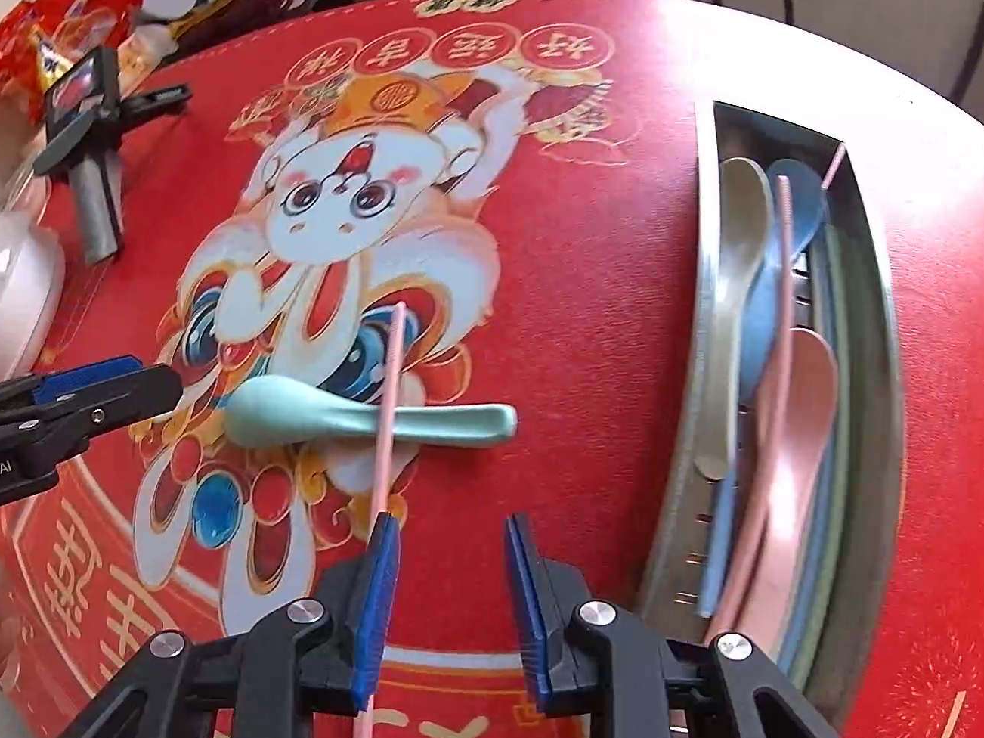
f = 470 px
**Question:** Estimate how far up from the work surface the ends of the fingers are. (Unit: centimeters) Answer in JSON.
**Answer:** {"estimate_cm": 5.5}

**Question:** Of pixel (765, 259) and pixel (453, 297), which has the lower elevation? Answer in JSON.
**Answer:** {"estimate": "pixel (453, 297)"}

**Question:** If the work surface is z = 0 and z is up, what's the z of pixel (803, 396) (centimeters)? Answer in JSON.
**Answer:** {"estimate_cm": 1.7}

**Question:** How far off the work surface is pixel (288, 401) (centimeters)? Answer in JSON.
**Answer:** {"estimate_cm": 1.7}

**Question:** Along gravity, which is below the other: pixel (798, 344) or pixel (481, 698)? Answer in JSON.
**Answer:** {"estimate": "pixel (481, 698)"}

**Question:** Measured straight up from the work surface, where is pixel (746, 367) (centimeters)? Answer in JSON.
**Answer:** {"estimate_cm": 2.0}

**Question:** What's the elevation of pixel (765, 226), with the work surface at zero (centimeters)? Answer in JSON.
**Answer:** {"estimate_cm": 3.1}

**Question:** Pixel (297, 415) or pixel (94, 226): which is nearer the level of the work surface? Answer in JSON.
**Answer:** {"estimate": "pixel (297, 415)"}

